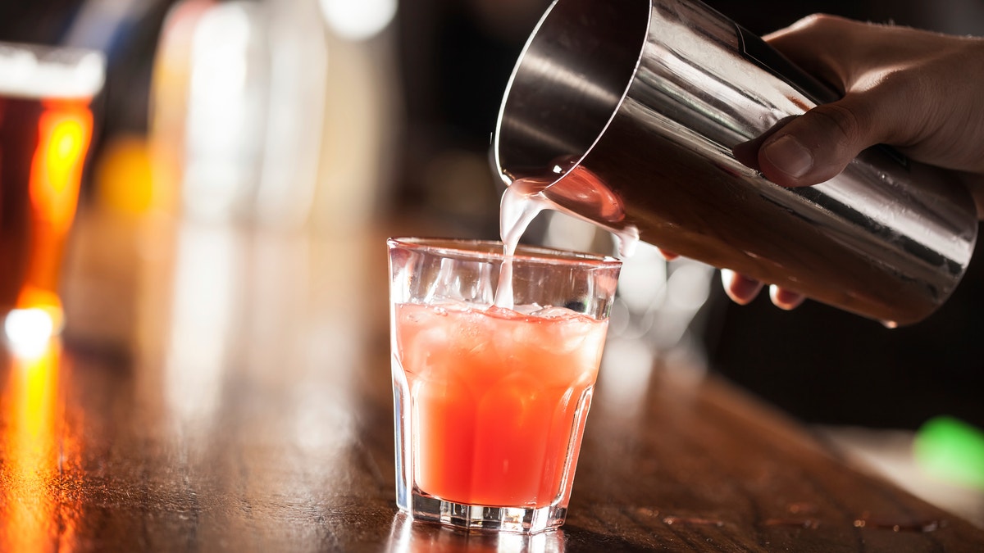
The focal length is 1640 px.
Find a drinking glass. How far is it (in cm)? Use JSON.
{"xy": [491, 377], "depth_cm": 59.7}
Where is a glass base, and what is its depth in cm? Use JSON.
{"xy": [486, 514], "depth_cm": 59.6}
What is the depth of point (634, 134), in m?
0.58
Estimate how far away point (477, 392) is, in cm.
59.9
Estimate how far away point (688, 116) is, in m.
0.59
